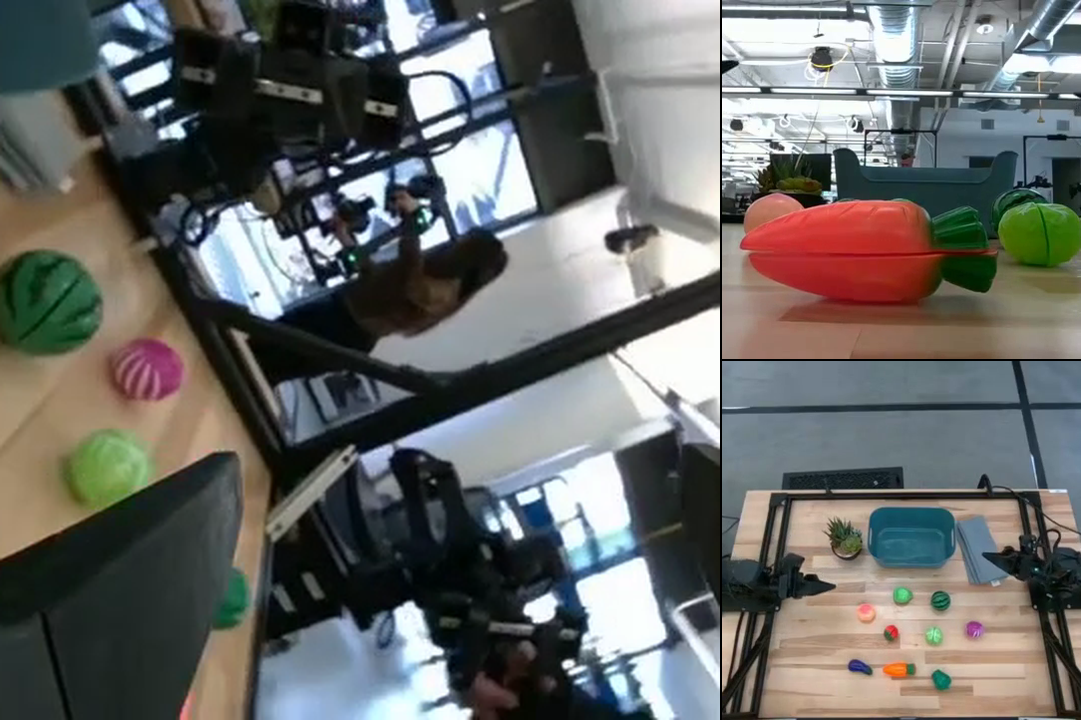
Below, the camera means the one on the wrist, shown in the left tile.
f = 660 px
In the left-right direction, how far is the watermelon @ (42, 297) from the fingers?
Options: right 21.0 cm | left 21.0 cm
left 21.0 cm
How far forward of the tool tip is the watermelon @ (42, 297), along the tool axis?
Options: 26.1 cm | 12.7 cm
26.1 cm
